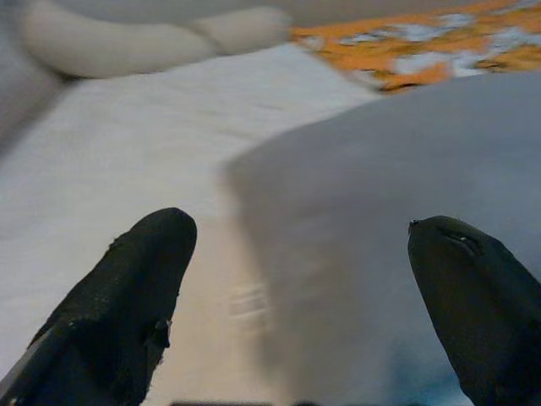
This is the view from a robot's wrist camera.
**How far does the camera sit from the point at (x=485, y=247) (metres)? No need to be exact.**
0.07 m or so.

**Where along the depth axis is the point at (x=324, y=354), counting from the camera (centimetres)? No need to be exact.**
Roughly 17 cm from the viewpoint.

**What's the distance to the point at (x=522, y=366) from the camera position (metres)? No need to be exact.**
Around 0.06 m.

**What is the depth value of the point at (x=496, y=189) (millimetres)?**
The camera is 183 mm from the point at (x=496, y=189).

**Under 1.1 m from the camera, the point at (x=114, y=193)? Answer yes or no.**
yes

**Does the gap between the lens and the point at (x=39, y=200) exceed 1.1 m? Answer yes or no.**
no

